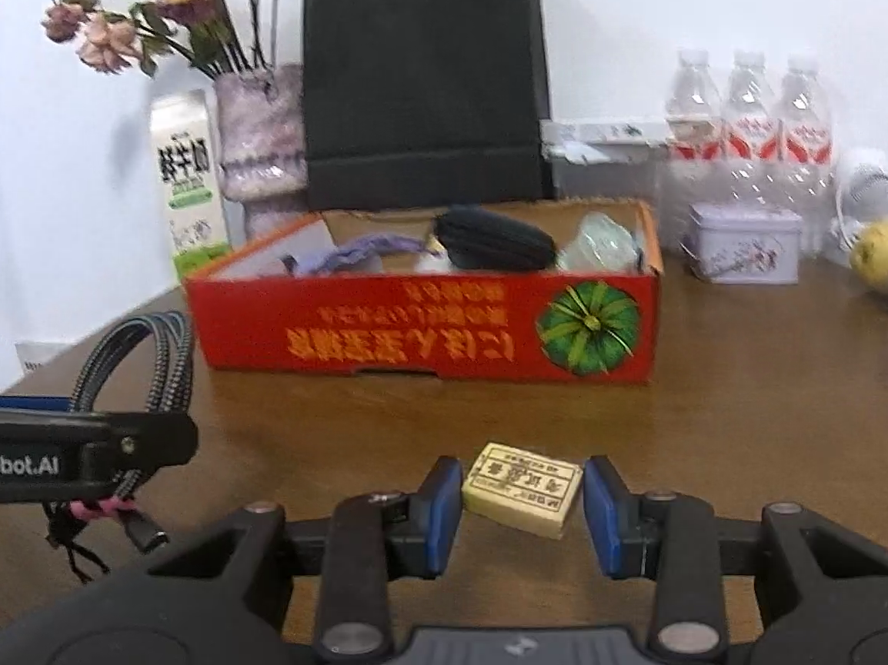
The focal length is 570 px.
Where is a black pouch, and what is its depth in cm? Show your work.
Location: (476, 237)
Endpoints: (435, 236), (555, 242)
Apparent size = sqrt((555 - 435)^2 + (242 - 236)^2) = 120 px
Actual size ≈ 6.6 cm
Depth = focal length * actual size / apparent size = 570 * 6.6 / 120 = 31.4 cm
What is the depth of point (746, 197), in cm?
55.7
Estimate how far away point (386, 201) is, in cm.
55.8
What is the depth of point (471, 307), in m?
0.330
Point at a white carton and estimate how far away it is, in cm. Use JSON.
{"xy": [181, 133], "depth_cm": 52.2}
